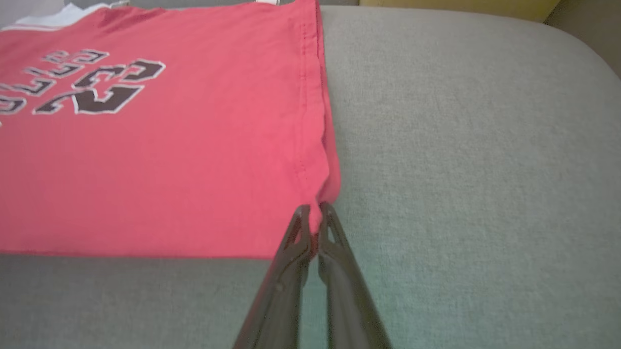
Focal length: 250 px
How far does the surface at x=545, y=177 lie from the point of view of this shot, in cm? Return JSON.
Answer:
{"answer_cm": 19.1}
distance from camera to the surface at x=73, y=27, in cm? Return JSON.
Answer:
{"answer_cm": 29.5}
distance from camera to the surface at x=378, y=65, in cm? Return JSON.
Answer:
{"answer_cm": 24.8}
Tell me the distance between the camera and the surface at x=363, y=85. I need it in cm. Return JSON.
Answer:
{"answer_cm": 23.4}
How far away does the surface at x=179, y=19 sit from the point where this was shot, in cm? Return JSON.
Answer:
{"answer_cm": 29.8}
